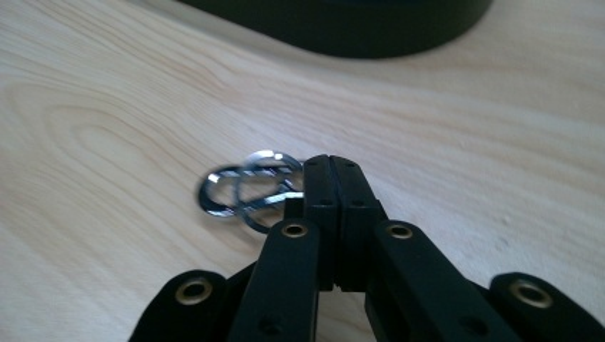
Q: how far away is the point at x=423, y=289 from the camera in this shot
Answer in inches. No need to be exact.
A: 2 inches.
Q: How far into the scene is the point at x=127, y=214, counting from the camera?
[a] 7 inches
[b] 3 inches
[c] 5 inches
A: c
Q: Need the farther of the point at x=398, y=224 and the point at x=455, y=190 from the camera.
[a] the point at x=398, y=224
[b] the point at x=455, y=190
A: b
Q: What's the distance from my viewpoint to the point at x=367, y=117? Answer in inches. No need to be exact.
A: 5 inches.
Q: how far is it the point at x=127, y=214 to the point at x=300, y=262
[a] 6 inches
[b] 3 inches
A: b
